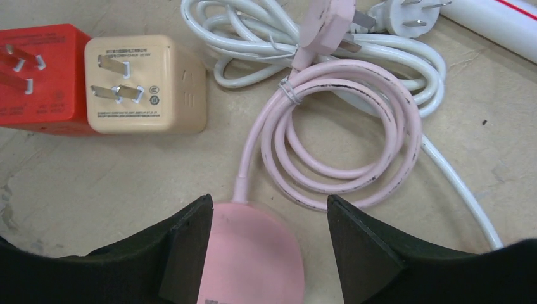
> If a cloth were dragged sideways across the view toward the right, which would be the final one it met, the white plug at (405, 14) or the round pink socket hub?
the white plug
> To make the white plug at (405, 14) bump the round pink socket hub by a sideways shove, should the shove go leftward or rightward, as the camera sees it?
leftward
> Measuring the beige cube adapter at (145, 82)'s sideways offset from the gripper along the camera's left-to-right axis, is it negative or positive?
negative
> If the pink plug at (326, 22) tows the red cube adapter at (35, 76) behind it, which way is the pair heading in the image, right or left?
right
> Turn the photo upside down with a half-turn. Is the beige cube adapter at (145, 82) then to the right or left of the red cube adapter at (35, 76)?
left
> If this photo were flipped upside down, would the round pink socket hub appear below the beige cube adapter at (145, 82)?
no
